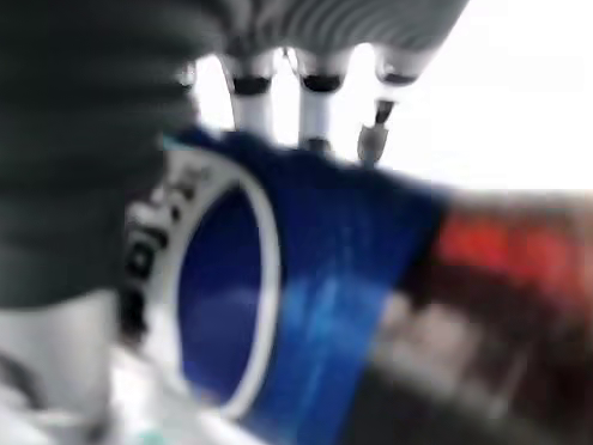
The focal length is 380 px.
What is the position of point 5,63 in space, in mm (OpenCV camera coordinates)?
(-33, -18, 42)

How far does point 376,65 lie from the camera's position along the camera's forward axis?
13.7 centimetres

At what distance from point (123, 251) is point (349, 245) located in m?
0.045

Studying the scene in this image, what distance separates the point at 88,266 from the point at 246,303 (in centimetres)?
3.2

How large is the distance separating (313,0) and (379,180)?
40 millimetres

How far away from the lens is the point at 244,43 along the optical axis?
0.350 feet

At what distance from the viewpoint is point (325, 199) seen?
84mm

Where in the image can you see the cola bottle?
(398, 318)

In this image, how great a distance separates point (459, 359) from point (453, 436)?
0.012m

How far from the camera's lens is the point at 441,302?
0.218 ft

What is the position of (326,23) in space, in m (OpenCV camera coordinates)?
(0.007, -0.047, 0.097)

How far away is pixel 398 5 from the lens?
3.66 inches

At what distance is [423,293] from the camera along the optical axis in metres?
0.069

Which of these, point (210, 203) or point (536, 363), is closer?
point (536, 363)

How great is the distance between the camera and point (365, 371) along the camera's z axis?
0.243 feet

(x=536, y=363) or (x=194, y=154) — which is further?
(x=194, y=154)

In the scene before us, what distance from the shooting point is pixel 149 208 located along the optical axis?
3.52 inches
